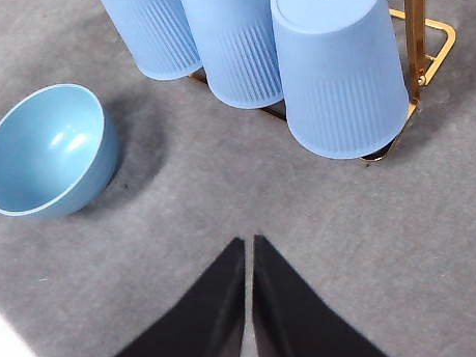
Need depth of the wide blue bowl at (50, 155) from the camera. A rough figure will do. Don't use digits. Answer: Seventeen inches
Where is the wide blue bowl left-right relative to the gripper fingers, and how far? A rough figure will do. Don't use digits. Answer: Left: seven inches
